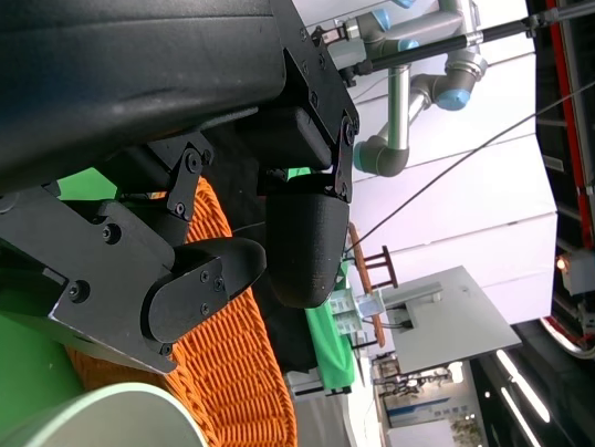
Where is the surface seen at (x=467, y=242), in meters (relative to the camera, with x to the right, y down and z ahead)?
(0.803, 0.091, 2.052)

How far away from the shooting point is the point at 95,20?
5.8cm

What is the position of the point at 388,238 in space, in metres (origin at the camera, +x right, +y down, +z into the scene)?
(0.434, 0.070, 2.069)

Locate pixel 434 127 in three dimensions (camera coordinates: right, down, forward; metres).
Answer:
(0.614, -0.431, 1.937)

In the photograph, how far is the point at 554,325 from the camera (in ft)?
15.389

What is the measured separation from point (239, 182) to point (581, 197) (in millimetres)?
4003

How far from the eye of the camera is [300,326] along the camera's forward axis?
3.166ft

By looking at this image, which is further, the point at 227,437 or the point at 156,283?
the point at 227,437

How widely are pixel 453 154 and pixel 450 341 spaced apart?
0.990m

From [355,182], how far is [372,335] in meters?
1.075

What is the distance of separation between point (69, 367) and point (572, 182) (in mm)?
4879

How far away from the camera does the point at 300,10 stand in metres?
1.741

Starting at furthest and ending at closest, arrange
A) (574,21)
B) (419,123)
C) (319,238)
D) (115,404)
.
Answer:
(574,21)
(419,123)
(115,404)
(319,238)

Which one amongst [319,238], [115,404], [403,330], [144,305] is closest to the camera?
[144,305]

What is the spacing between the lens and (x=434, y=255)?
6.855 ft

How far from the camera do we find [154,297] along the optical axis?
0.320 feet

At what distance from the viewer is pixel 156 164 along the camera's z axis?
0.416ft

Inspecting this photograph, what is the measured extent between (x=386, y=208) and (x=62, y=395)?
192.6 centimetres

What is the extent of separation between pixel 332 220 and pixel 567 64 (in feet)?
14.505

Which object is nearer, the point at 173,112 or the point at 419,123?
the point at 173,112

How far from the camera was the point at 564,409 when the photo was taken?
4.738 metres

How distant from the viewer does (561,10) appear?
0.769 meters

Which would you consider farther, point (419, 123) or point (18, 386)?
point (419, 123)
